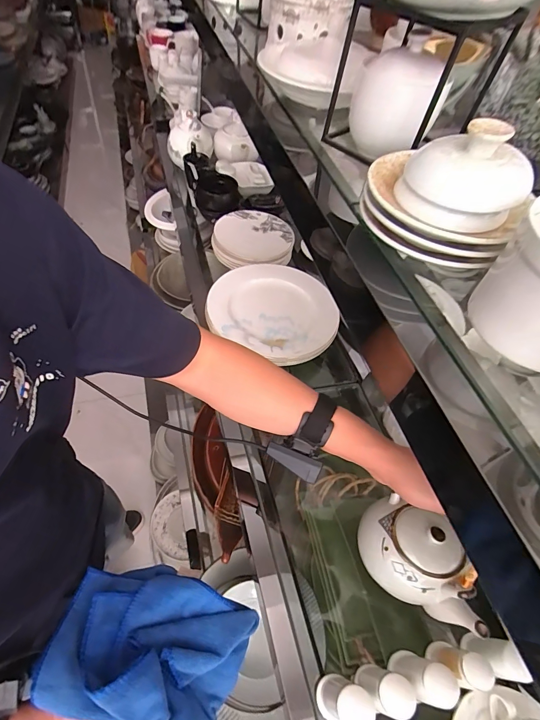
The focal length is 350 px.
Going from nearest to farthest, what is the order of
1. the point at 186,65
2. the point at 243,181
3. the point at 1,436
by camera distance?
the point at 1,436, the point at 243,181, the point at 186,65

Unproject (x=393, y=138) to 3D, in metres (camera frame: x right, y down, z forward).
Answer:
(0.127, -0.233, 0.438)

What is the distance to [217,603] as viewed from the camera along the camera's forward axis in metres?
0.357

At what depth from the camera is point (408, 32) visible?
40.6cm

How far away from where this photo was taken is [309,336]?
0.700 m

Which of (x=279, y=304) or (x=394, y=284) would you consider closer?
(x=394, y=284)

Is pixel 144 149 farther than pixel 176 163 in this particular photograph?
Yes

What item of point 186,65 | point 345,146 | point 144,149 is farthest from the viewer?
point 144,149

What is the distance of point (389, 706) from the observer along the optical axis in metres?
0.342

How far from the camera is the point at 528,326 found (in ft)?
0.908

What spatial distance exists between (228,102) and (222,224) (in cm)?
74.8

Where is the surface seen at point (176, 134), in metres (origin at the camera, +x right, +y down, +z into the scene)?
(-0.305, -0.681, 1.157)

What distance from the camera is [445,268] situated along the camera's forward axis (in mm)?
324

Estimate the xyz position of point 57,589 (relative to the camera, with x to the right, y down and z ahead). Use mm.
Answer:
(-249, 269, 342)

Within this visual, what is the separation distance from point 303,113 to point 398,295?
0.378 m

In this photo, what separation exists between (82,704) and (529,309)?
499mm

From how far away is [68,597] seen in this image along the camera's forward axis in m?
0.367

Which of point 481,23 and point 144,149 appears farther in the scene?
point 144,149

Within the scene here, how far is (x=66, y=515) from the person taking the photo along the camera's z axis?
360 millimetres

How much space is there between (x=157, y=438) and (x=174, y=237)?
77.1 centimetres

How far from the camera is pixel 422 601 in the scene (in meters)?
0.422

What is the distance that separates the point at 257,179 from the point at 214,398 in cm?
88.0

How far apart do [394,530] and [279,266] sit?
58.1cm
